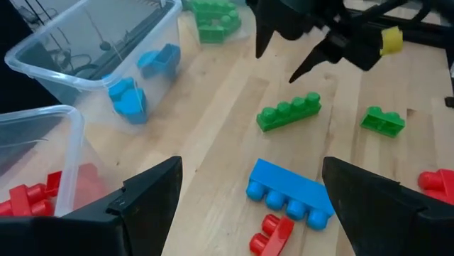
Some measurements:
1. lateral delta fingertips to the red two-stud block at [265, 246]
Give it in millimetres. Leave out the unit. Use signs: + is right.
+38
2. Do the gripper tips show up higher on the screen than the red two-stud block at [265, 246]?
yes
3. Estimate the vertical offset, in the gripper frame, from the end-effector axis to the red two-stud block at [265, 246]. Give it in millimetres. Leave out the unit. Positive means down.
+191
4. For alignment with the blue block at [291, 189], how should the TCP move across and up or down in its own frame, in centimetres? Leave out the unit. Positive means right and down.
+8.2, +14.4
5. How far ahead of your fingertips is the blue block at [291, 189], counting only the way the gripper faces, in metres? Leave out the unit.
0.196
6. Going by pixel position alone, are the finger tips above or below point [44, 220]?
above
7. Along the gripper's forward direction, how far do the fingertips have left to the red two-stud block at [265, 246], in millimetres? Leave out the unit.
136
